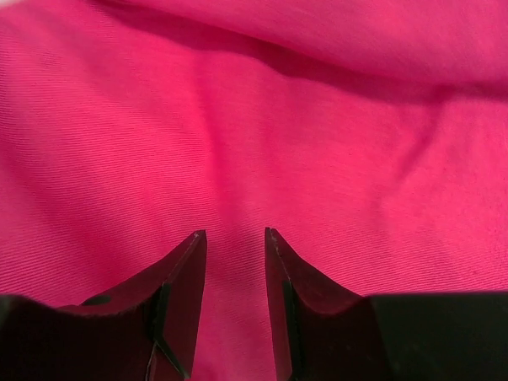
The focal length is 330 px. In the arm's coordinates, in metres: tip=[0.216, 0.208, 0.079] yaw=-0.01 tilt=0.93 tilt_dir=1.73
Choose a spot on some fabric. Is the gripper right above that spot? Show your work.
Fabric: at (341, 120)
Going straight down, the gripper lands at: (249, 232)
Offset right in the picture ≈ 0.050 m
Offset up in the picture ≈ 0.062 m
Picture right, in the arm's axes = (cos(yaw), sin(yaw)) = (cos(-0.01), sin(-0.01)) = (1.000, -0.010)
Picture up, in the arm's axes = (-sin(yaw), cos(yaw)) = (0.010, 1.000)
Move = offset right * picture right + offset up * picture up = 0.050 * (1.000, -0.010) + 0.062 * (0.010, 1.000) = (0.051, 0.061) m
Target = tip + move = (0.216, 0.208) + (0.051, 0.061) = (0.267, 0.269) m
Length of the move = sqrt(0.051^2 + 0.061^2) = 0.080 m
Lined up (within 0.02 m)? 0.080 >= 0.02, so no
